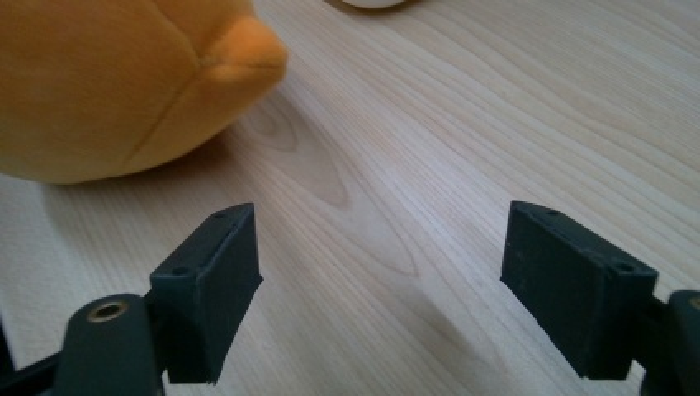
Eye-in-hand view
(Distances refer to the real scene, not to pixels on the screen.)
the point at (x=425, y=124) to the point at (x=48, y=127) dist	6 in
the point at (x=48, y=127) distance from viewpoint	4 in
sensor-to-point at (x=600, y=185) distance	6 in
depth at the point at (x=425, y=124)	7 in
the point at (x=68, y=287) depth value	5 in
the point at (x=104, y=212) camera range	6 in
